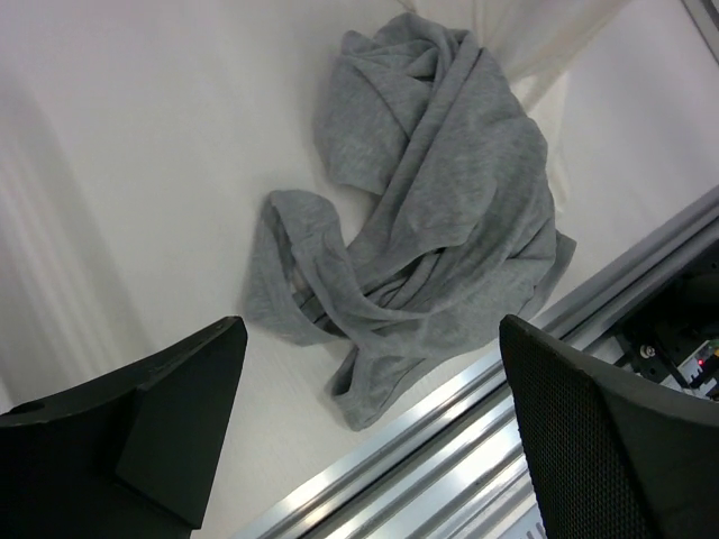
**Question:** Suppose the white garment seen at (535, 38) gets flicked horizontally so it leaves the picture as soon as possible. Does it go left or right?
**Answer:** right

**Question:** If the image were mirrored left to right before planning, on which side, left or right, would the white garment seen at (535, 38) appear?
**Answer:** left

